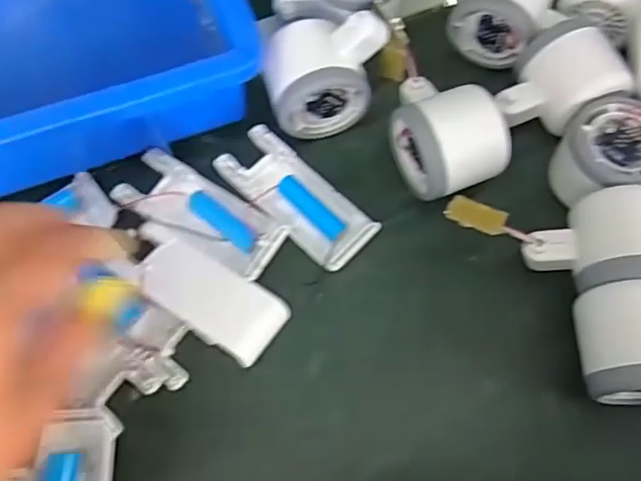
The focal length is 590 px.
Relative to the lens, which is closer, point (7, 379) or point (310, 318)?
point (7, 379)

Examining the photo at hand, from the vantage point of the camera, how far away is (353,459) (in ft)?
1.06

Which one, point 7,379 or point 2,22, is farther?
point 2,22

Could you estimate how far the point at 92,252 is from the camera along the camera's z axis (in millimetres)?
275

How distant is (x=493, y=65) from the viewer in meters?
0.40

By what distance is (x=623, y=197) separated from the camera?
0.982 ft

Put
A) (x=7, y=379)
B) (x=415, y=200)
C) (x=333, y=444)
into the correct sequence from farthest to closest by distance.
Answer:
(x=415, y=200), (x=333, y=444), (x=7, y=379)

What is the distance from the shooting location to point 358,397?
334mm

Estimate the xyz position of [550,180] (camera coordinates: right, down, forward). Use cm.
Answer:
(14.6, -3.8, 35.9)

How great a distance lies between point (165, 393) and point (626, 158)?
28.9cm

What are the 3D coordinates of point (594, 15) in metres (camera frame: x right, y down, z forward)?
(0.183, -0.150, 0.370)

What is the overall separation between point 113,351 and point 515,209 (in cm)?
25.3

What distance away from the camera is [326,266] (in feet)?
1.14

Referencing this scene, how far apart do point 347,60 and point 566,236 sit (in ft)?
0.54

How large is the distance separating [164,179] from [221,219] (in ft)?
0.15

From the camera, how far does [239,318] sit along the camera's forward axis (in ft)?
1.10

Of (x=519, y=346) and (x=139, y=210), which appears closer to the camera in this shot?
(x=519, y=346)

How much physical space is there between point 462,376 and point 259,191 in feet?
0.54

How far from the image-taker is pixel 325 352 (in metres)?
0.34

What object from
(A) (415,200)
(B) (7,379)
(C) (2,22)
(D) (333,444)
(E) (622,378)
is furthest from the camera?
(C) (2,22)

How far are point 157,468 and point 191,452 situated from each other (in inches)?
0.73

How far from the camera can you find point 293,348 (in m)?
0.34

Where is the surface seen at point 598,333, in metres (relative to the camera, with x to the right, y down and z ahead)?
(0.144, 0.048, 0.295)
